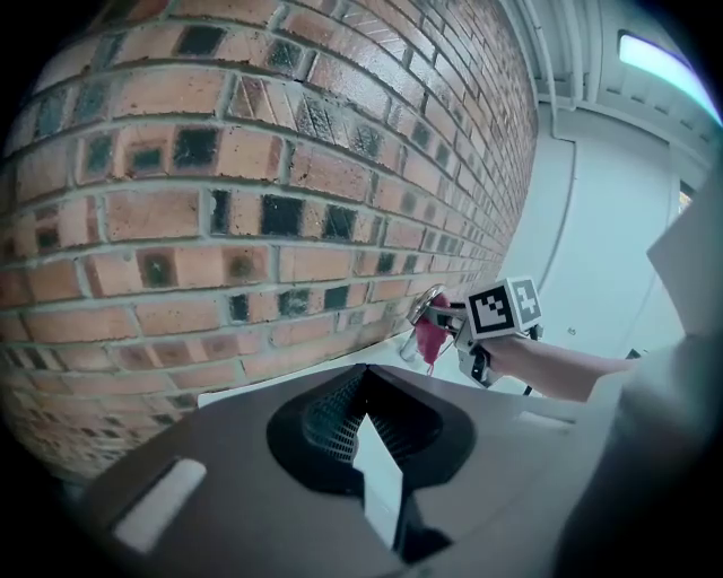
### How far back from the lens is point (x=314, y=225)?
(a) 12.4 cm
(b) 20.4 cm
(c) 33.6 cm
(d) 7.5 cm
(b)

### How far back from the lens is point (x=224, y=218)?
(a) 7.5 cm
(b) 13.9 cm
(b)

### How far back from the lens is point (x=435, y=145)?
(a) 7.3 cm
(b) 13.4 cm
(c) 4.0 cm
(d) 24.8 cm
(d)

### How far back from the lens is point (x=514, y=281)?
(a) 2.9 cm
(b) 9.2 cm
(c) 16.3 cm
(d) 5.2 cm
(c)

